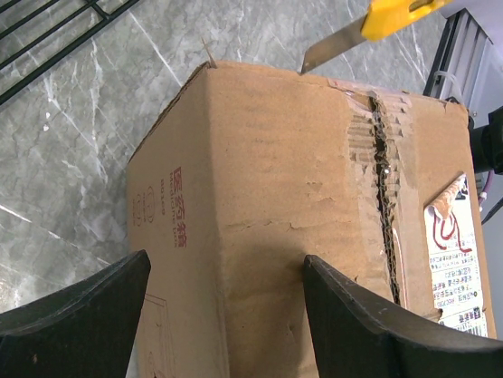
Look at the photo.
| the bare blade at (x=329, y=48) left-right relation to gripper | right |
| the bare blade at (x=329, y=48) depth along approach from the fingertips (cm) | 7.1 |
